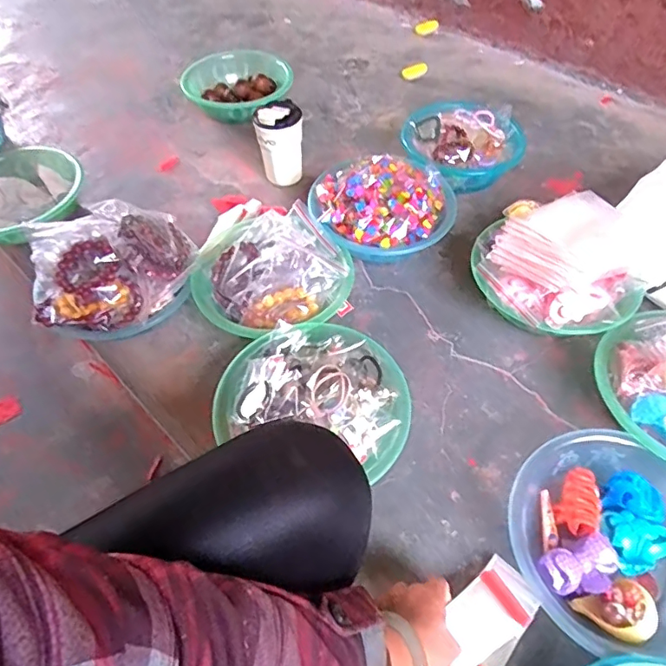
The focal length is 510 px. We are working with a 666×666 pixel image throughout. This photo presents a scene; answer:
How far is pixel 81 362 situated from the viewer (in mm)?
996

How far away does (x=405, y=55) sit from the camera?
49.86 inches

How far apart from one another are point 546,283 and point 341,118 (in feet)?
2.197

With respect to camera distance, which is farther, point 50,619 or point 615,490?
point 615,490

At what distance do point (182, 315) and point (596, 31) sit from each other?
1088 millimetres

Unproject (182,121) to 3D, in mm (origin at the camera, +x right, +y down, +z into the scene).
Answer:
(-328, -461, 1118)

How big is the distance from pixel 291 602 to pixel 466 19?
4.665 ft

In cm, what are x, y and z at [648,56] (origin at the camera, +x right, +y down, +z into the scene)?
(66.7, -58.5, 108.5)

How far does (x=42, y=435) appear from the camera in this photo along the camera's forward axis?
3.005 feet

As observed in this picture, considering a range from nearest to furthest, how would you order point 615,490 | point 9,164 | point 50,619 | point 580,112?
point 50,619
point 615,490
point 9,164
point 580,112

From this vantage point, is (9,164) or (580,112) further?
(580,112)

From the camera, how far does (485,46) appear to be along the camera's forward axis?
1307 mm

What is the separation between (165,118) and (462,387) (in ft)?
2.950

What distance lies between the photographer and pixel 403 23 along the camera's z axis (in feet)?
4.867

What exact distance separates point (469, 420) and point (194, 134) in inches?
33.35

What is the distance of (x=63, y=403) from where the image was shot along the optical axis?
0.946m

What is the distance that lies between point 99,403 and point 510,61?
1.222m

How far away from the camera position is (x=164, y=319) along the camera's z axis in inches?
29.21

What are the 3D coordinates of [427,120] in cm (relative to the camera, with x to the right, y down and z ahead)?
(18.0, -40.5, 97.4)

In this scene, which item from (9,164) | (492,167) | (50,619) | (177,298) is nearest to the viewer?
(50,619)

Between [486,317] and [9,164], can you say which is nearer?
[486,317]

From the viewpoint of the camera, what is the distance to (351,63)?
1291 millimetres

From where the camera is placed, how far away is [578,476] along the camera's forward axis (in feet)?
2.013
